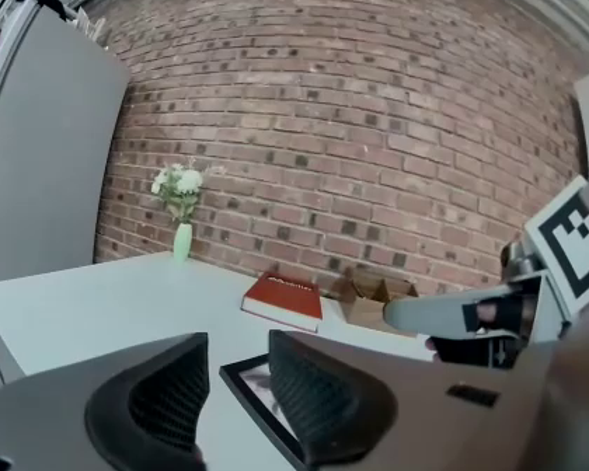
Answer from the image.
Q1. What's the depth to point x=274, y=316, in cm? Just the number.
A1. 42.1

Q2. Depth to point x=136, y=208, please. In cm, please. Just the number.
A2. 68.8

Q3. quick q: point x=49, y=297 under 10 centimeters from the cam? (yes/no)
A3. no

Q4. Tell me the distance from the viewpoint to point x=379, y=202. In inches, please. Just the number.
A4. 25.5

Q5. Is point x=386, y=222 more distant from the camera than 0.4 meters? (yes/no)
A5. yes

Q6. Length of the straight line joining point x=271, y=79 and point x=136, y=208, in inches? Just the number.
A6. 28.2

